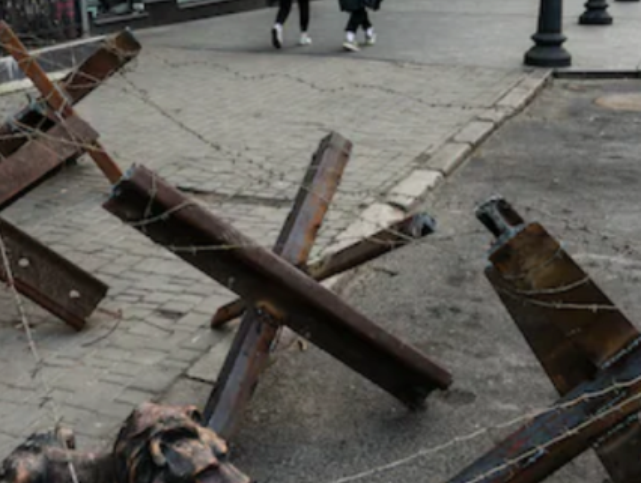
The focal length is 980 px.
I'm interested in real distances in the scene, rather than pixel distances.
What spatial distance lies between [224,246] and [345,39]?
1120cm

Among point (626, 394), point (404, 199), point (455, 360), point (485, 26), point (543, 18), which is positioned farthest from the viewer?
point (485, 26)

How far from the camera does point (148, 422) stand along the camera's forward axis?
2.79 metres

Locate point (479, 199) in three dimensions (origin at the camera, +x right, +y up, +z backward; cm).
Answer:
(113, 30, -709)

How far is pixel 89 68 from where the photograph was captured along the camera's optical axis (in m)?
6.00

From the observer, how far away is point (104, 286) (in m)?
4.54

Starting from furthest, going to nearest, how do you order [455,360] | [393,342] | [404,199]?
[404,199]
[455,360]
[393,342]

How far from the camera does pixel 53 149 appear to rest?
5.43 m

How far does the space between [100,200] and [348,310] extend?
3743mm

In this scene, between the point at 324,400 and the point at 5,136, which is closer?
the point at 324,400

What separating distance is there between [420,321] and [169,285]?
4.44 feet

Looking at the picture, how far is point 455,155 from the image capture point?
799 cm

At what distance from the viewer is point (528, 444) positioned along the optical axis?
2.92 meters

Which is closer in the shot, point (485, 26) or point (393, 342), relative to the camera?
point (393, 342)

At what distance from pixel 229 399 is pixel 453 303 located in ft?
6.49

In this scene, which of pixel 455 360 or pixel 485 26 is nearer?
pixel 455 360

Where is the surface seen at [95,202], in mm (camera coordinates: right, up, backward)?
(-1588, 276, -6845)

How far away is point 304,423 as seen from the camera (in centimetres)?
390

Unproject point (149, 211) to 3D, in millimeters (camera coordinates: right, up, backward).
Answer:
(-540, 95, -3076)

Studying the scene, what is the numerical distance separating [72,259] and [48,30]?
675 centimetres

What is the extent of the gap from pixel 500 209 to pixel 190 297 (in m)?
2.50

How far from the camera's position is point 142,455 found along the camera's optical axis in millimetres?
2727

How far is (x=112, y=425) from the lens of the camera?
3771 millimetres
